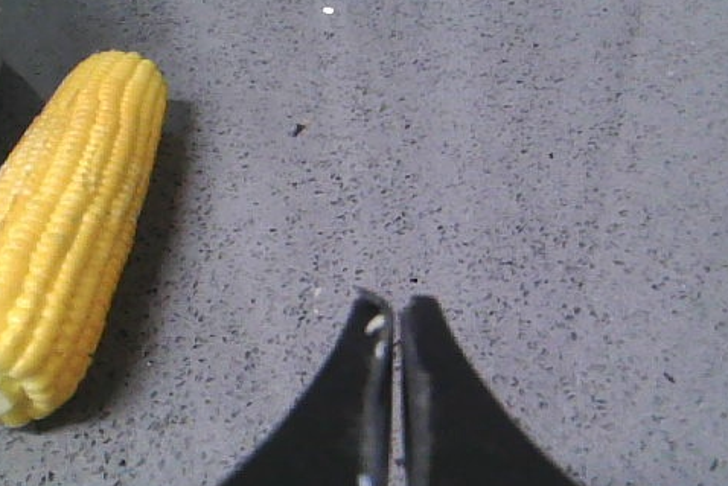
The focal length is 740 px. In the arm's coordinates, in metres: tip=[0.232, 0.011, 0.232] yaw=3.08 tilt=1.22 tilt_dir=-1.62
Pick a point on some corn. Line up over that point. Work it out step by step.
Corn: pixel (8, 328)
Spot straight below the gripper: below the picture
Gap right in the picture ~ -0.114 m
Gap up in the picture ~ 0.062 m
Picture right, in the arm's axes = (cos(yaw), sin(yaw)) = (cos(3.08), sin(3.08)) = (-0.998, 0.062)
Picture up, in the arm's axes = (-sin(yaw), cos(yaw)) = (-0.062, -0.998)
Move = gap right * picture right + gap up * picture up = -0.114 * (-0.998, 0.062) + 0.062 * (-0.062, -0.998) = (0.110, -0.069) m
Goal = tip + move = (0.232, 0.011) + (0.110, -0.069) = (0.342, -0.058) m
Length of the move = sqrt(0.110**2 + (-0.069)**2) = 0.130 m
Lined up already (within 0.02 m)? 0.130 >= 0.02, so no
